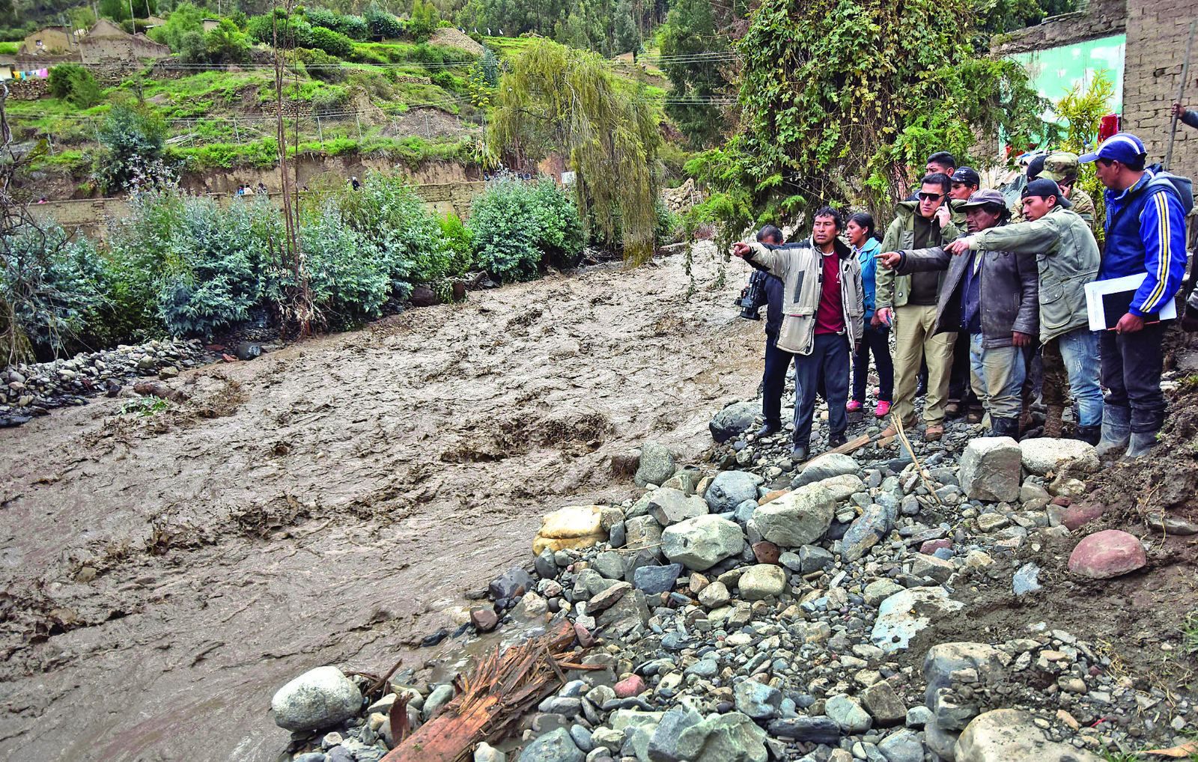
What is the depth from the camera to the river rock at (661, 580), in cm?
460.5
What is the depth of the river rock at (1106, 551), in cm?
334.4
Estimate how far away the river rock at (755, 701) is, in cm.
319.9
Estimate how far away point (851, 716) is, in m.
3.014
